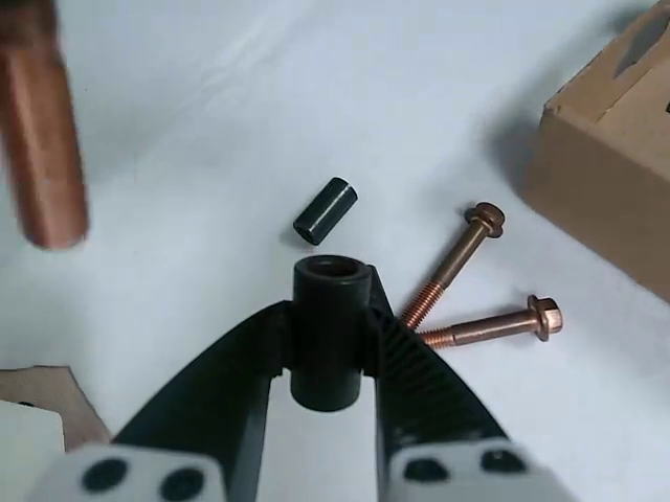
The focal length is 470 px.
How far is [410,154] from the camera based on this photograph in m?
0.267

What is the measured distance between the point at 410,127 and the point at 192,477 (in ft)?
0.783

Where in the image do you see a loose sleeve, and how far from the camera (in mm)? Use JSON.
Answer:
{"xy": [326, 209], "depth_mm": 240}

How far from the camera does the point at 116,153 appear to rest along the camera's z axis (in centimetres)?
29.2

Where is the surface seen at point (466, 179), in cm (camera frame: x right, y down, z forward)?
(6.6, -3.9, 25.6)

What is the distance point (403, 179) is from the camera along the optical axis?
10.24 inches

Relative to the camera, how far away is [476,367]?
0.208m

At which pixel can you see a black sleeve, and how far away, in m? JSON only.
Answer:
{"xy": [332, 286], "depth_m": 0.119}

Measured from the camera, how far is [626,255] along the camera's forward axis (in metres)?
0.209

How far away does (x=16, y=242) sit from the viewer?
26.9cm

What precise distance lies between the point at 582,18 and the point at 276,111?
0.669 feet

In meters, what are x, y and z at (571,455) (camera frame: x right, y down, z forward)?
(0.090, 0.082, 0.189)

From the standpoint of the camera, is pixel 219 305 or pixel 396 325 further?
pixel 219 305

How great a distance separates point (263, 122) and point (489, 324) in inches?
7.07

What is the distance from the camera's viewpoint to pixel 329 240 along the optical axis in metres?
0.247

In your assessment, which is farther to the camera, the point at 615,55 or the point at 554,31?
the point at 554,31

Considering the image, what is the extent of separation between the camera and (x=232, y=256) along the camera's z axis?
24.9 centimetres

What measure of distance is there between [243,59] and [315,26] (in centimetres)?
5.5

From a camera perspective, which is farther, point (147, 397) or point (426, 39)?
point (426, 39)
